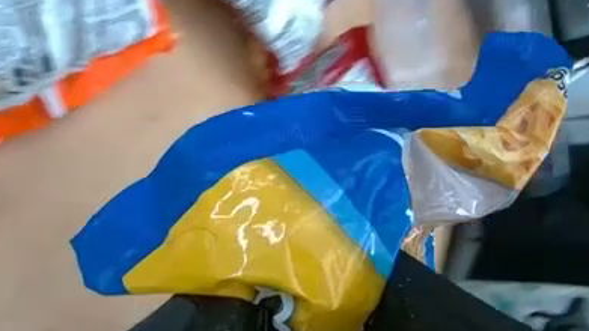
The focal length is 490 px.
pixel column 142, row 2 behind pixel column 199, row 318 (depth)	125 millimetres
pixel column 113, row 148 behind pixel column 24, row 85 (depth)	47 millimetres
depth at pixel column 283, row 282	73 millimetres
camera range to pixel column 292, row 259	74 millimetres
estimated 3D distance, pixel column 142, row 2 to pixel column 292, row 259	153 millimetres
